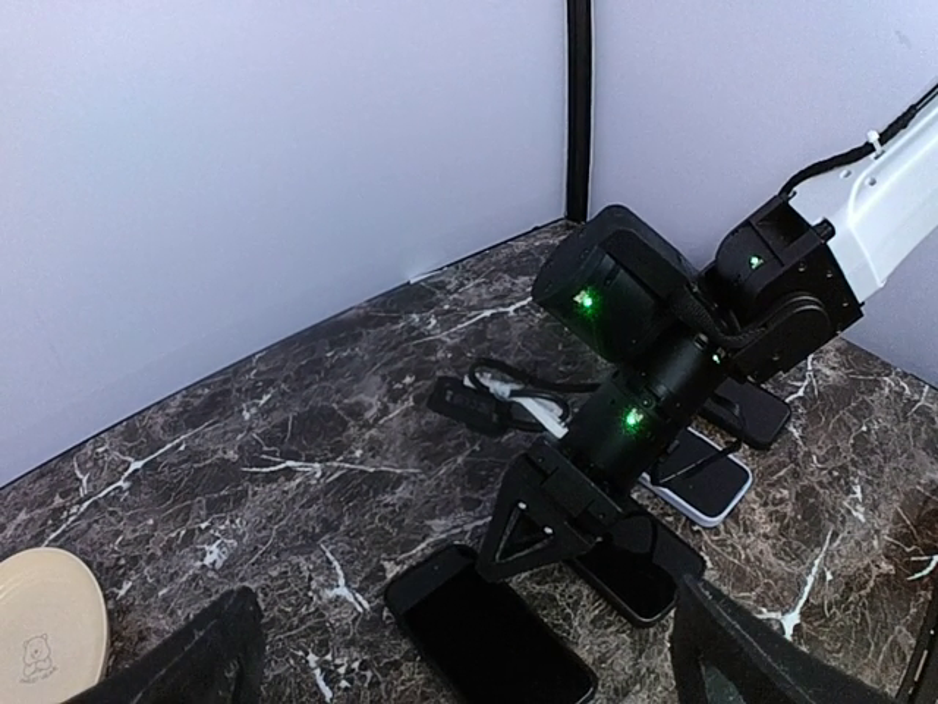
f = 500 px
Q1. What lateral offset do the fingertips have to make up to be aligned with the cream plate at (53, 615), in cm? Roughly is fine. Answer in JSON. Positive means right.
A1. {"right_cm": -35}

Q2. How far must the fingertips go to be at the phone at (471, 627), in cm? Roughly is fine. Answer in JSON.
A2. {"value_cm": 25}

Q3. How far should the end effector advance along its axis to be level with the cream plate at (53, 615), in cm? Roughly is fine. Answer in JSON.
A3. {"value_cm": 11}

